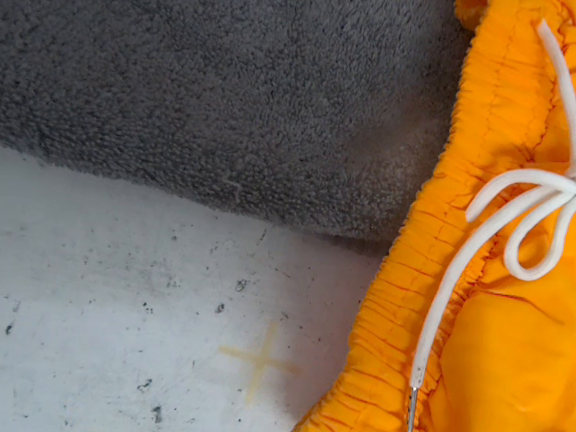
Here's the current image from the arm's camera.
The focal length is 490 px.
The distance from the surface at 232,0 to the white drawstring at 562,194 is 13.8 cm.
The picture puts the white drawstring at 562,194 at a depth of 16.2 cm.
Relative to the camera, the surface at 326,270 sits at a depth of 21.3 cm.
The z-distance from the camera to the surface at 305,86 is 19.5 cm.
The range from the camera to the surface at 232,0 is 19.8 cm.
The range from the camera to the surface at 160,374 is 19.7 cm.
